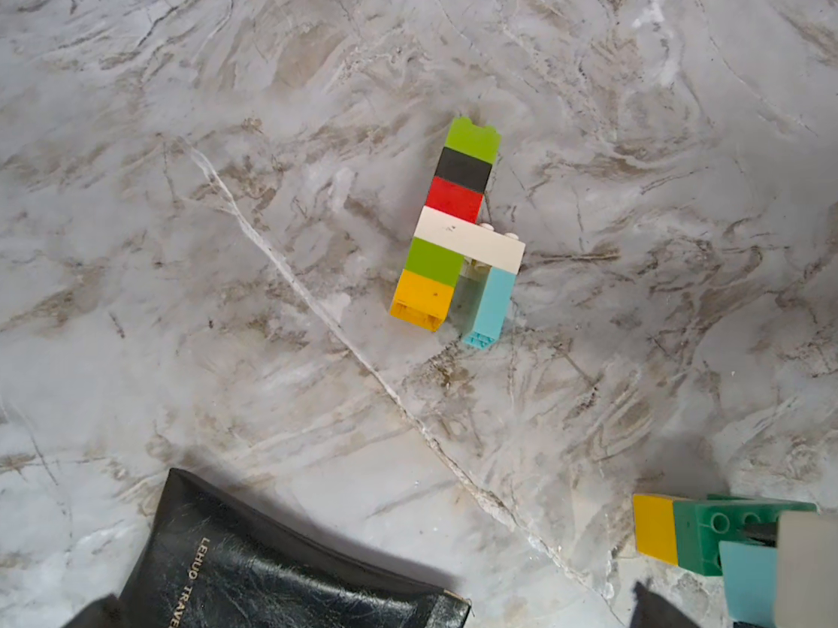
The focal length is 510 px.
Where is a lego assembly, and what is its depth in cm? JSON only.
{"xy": [453, 227], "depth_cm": 30.1}
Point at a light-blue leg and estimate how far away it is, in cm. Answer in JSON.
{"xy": [488, 300], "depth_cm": 29.5}
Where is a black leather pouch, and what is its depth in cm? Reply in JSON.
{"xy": [288, 623], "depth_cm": 26.8}
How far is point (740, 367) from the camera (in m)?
0.331
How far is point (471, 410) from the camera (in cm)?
31.5
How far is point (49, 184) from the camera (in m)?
0.324
